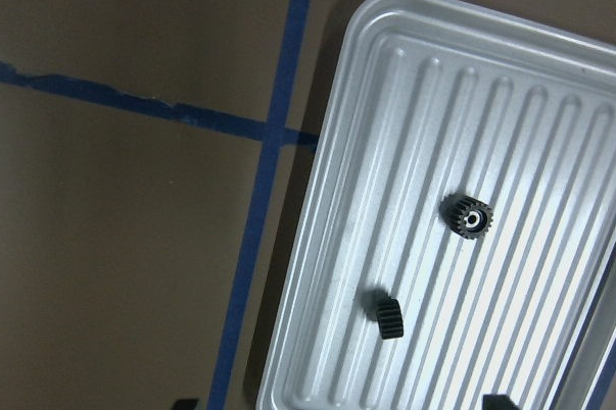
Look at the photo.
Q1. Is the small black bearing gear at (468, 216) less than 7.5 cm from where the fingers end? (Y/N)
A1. N.

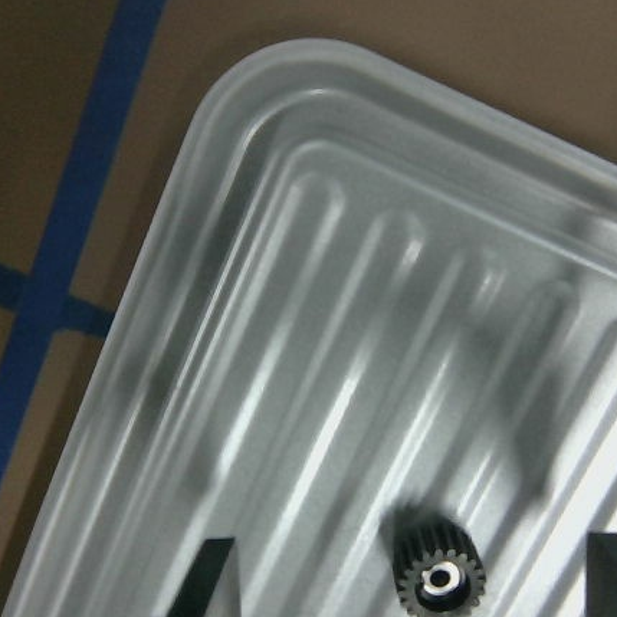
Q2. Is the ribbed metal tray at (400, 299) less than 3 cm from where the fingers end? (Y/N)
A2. N.

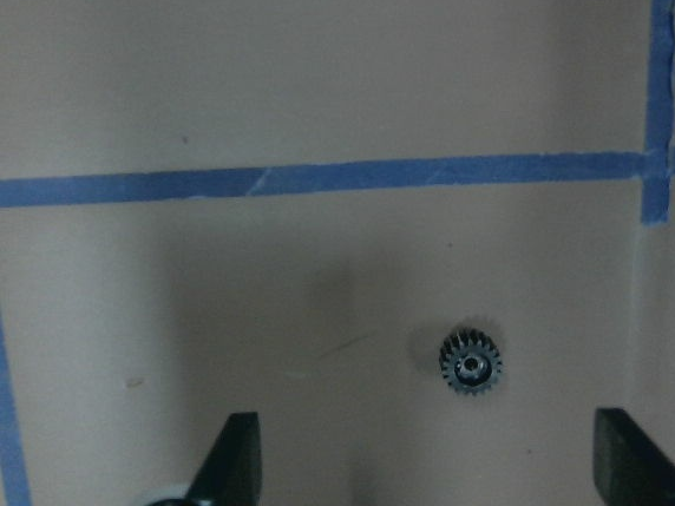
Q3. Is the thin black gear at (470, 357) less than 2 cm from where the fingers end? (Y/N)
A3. N.

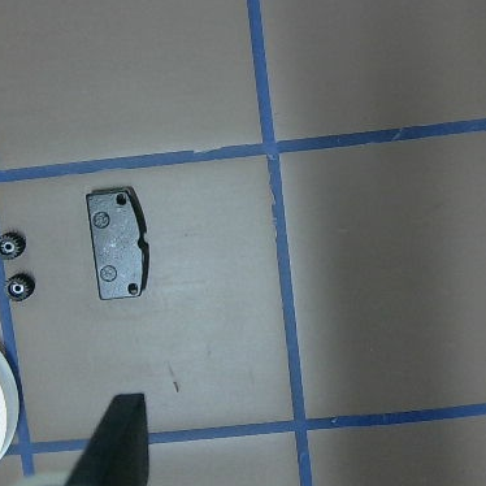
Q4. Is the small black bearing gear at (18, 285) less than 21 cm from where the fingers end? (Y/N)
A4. N.

